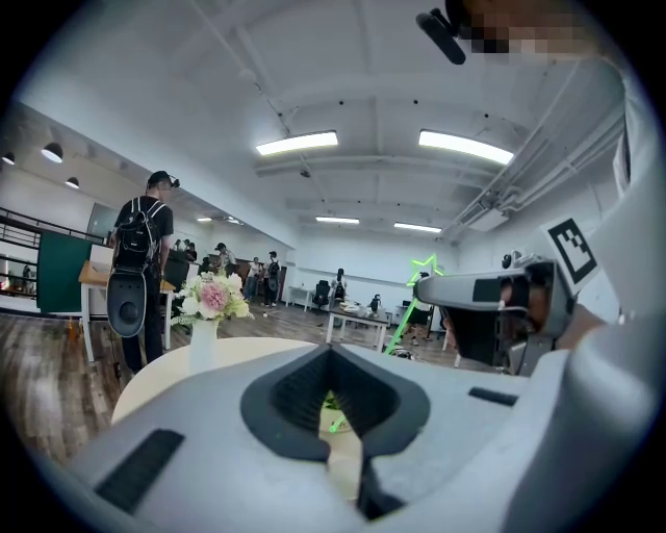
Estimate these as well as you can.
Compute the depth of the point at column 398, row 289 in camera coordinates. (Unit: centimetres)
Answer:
437.8
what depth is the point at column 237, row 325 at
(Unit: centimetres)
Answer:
240.9
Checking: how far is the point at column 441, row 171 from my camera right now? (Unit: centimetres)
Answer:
215.1
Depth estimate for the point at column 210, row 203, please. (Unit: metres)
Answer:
2.233
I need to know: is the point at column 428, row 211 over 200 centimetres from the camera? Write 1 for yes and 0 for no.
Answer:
1
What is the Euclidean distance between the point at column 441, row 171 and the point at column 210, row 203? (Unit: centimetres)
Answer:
406.9
